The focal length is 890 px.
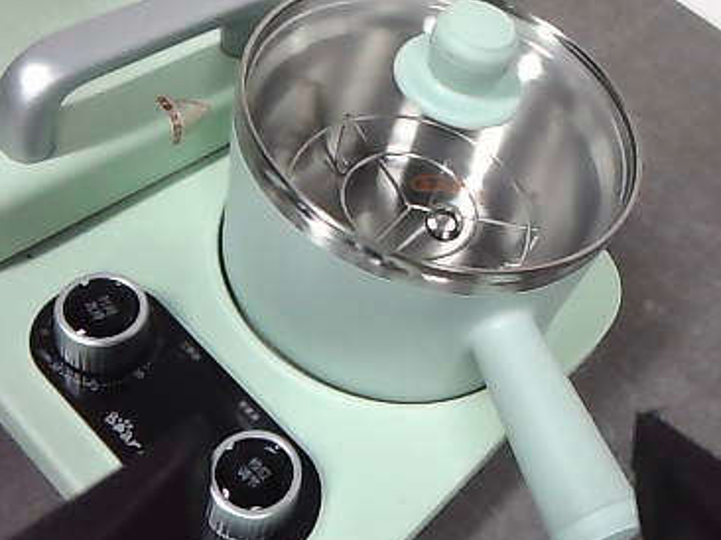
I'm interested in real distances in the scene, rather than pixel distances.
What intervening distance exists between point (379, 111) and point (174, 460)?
0.916 feet

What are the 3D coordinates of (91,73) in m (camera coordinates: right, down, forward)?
(-0.102, -0.075, 0.344)

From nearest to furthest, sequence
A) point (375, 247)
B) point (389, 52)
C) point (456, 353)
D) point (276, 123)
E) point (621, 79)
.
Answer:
point (375, 247), point (456, 353), point (276, 123), point (389, 52), point (621, 79)

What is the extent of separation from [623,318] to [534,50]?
18.5 cm

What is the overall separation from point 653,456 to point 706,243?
0.458 metres

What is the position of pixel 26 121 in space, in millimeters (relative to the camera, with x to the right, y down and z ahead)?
(-124, -56, 341)

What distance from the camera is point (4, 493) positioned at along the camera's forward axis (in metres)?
0.369

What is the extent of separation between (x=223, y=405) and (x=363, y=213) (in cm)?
9.0

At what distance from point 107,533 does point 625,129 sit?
298mm

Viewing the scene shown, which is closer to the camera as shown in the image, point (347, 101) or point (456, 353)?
point (456, 353)

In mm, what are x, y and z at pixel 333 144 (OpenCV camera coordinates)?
(-11, -51, 364)

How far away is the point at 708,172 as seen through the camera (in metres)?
0.570

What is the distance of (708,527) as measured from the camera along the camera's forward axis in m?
0.093

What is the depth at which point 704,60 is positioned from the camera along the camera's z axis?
25.37 inches

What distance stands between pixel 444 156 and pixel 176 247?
12.3 centimetres

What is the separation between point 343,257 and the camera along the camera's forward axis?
29.7cm

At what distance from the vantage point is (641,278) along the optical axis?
504 mm

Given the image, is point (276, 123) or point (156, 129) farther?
point (156, 129)

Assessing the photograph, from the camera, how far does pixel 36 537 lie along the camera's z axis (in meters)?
0.093

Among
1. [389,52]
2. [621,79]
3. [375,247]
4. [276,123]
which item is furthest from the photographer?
[621,79]

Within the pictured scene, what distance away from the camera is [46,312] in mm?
352

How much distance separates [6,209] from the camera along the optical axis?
34.7 cm

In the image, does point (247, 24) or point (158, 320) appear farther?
point (247, 24)
